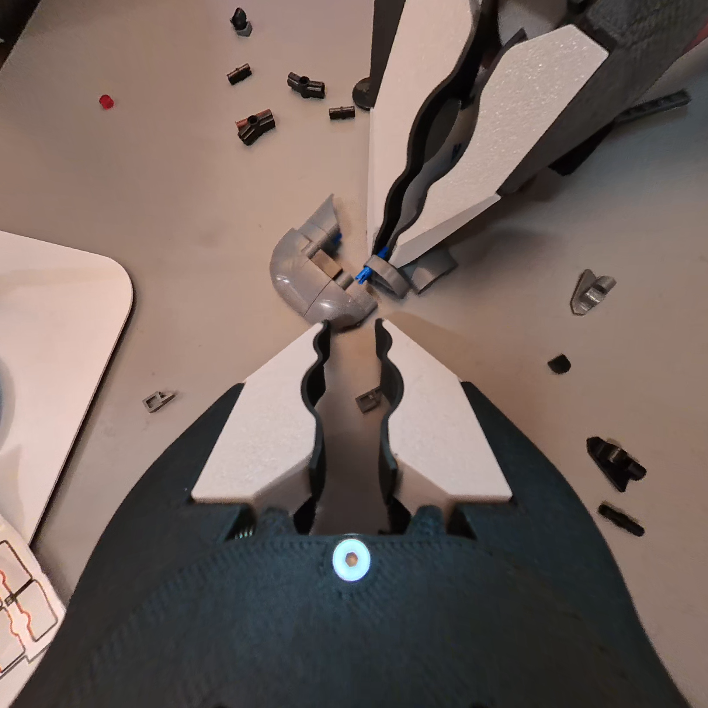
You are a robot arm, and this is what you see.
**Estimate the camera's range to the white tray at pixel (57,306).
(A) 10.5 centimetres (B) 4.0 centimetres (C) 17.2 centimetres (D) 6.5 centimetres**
C

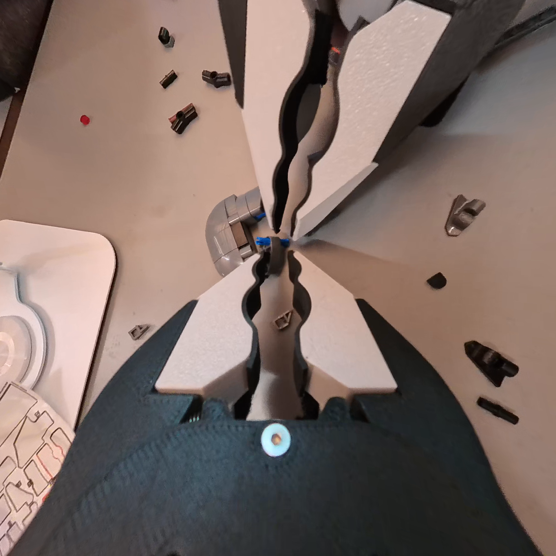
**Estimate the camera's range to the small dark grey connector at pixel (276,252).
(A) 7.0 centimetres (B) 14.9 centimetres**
B

